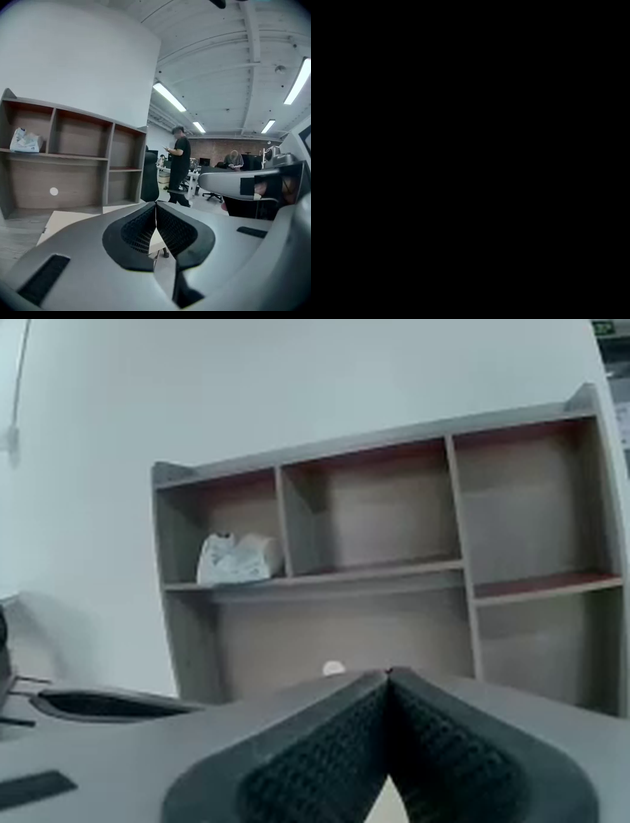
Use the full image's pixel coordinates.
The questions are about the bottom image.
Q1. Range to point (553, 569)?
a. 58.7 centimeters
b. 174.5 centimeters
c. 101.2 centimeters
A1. a.

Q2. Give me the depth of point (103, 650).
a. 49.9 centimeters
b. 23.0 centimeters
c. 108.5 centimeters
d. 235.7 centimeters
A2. c.

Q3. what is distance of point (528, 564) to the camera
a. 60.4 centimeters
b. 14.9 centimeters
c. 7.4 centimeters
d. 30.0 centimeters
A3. a.

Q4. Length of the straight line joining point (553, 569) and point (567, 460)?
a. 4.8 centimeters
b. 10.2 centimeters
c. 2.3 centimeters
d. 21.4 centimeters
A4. d.

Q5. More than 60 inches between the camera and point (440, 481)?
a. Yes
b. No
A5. b.

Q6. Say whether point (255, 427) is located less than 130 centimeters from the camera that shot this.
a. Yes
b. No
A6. a.

